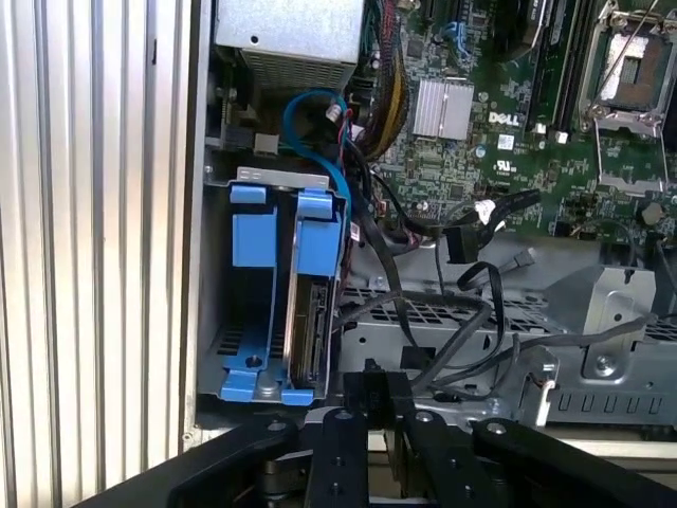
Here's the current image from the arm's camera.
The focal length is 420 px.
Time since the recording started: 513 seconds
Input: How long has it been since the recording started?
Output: 513 seconds
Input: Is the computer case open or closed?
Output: The case is open, with its inside parts showing.
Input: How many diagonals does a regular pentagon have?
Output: A regular pentagon has five diagonals.
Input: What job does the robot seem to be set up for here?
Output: It seems to be working on taking apart or servicing a desktop computer.
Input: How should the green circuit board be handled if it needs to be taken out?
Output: Hold it by its edges and avoid touching the chips or bending it.
Input: Judging from the image, how far is the spot at (309, 328) from the spot at pixel (109, 456)? (in cm)
Output: 31.3 cm
